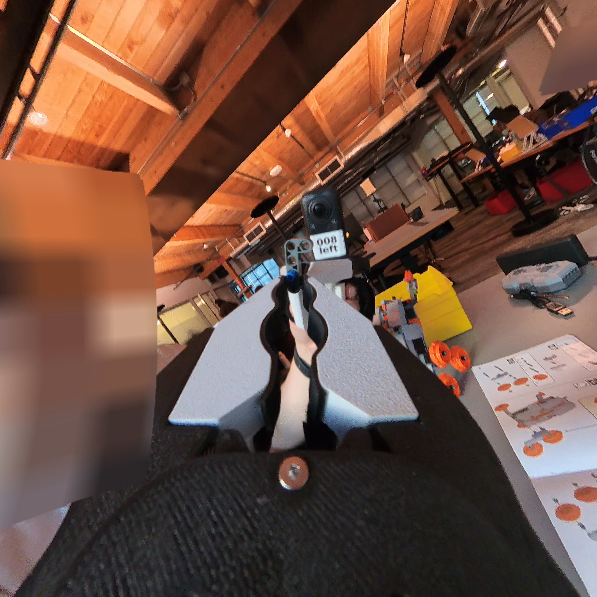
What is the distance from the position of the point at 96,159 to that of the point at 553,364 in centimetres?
414.5

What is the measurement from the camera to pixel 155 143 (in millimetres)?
3000

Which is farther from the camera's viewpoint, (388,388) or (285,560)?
(388,388)

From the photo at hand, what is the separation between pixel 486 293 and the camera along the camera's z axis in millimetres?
566

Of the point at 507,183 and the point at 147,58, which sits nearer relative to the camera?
the point at 147,58

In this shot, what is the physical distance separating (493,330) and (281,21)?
10.733 feet

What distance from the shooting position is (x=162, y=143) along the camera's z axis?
9.732 ft

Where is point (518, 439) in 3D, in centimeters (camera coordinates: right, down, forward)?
(22.1, 14.2, 25.2)

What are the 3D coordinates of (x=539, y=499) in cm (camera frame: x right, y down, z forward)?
(20.3, 16.9, 21.1)

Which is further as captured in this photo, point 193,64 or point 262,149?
point 262,149

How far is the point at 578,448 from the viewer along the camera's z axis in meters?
0.22

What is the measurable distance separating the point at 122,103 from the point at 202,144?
799 mm

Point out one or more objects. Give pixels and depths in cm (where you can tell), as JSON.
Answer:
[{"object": "pale bar", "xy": [298, 307]}, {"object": "grey controller", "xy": [542, 278], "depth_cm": 42.9}]

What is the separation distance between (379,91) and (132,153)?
15.344ft

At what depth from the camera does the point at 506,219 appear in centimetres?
339.7

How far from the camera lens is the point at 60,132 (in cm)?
245.2

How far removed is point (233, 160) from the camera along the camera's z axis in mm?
2820

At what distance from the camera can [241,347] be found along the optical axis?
0.09 meters
